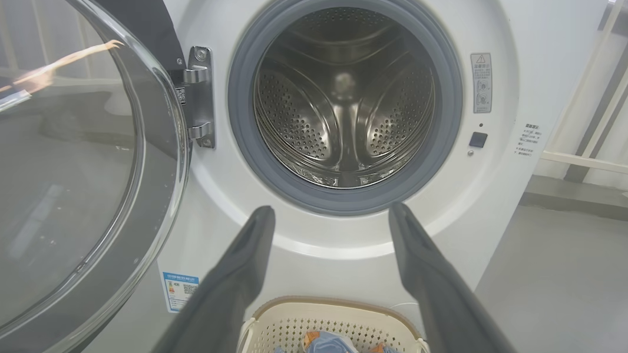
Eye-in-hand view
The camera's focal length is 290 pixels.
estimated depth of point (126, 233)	12.5 in
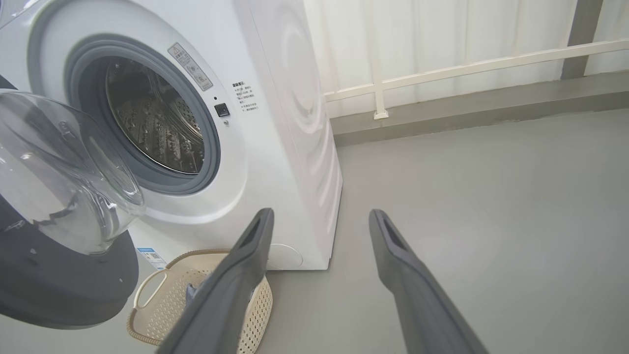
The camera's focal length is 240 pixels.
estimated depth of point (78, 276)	11.8 in
